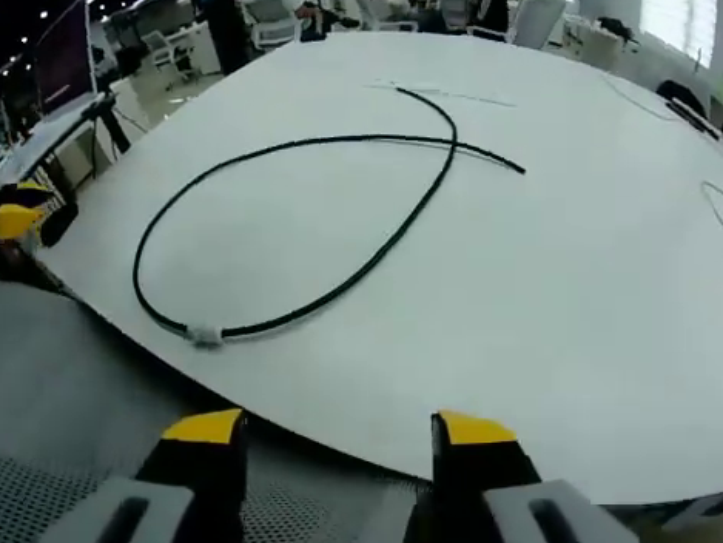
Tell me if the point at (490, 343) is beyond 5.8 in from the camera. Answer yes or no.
yes
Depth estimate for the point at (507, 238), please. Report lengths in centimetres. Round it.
34 cm
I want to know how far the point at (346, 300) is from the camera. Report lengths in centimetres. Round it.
32 cm
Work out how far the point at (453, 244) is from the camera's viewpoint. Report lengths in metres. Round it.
0.35 m
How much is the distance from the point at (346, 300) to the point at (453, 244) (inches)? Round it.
5 in
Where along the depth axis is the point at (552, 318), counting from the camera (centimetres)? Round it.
26 cm
